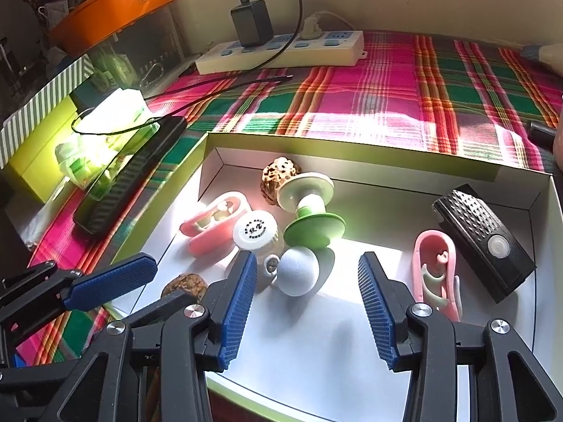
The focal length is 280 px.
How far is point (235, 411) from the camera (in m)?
0.102
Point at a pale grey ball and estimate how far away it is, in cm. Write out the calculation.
Position in the image: (299, 270)
Edges: (278, 264), (318, 279)
Span in pixels = √((318 − 278)² + (279 − 264)²) = 43 px
True span ≈ 2.1 cm
Distance = focal length × true span ÷ span in pixels = 280 × 2.1 ÷ 43 = 13.7 cm
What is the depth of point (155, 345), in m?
0.064
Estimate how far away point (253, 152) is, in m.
0.198
